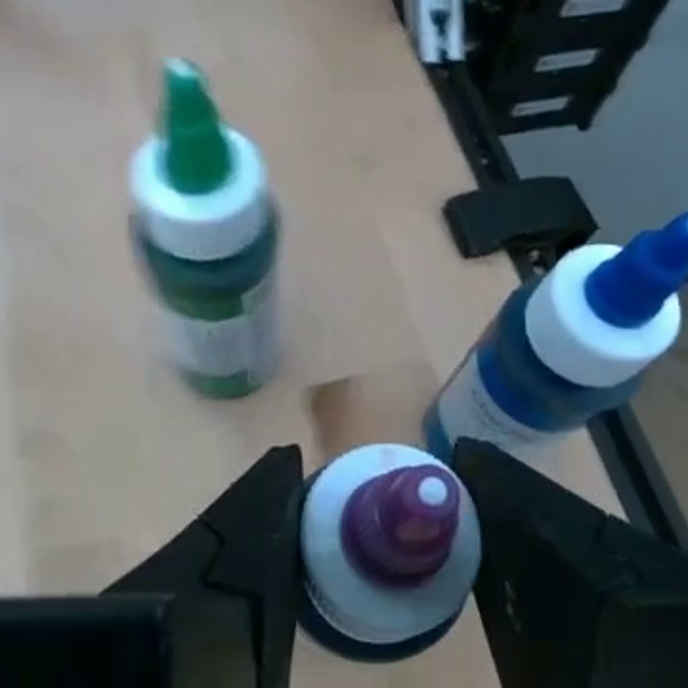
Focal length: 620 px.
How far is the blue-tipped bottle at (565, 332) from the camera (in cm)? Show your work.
Physical span ≈ 3.1 cm
Edges: (531, 282), (616, 404)
Span in the image = √((616 − 531)² + (404 − 282)²) = 149 px
Depth = focal length × physical span / span in the image = 620 × 3.1 / 149 = 12.9 cm
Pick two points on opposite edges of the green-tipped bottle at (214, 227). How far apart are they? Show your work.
Physical span ≈ 3.1 cm
Edges: (132, 231), (275, 225)
Span in the image = √((275 − 132)² + (231 − 225)²) = 143 px
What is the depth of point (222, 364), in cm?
17.6
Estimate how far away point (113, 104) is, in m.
0.255
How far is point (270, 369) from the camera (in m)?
0.204
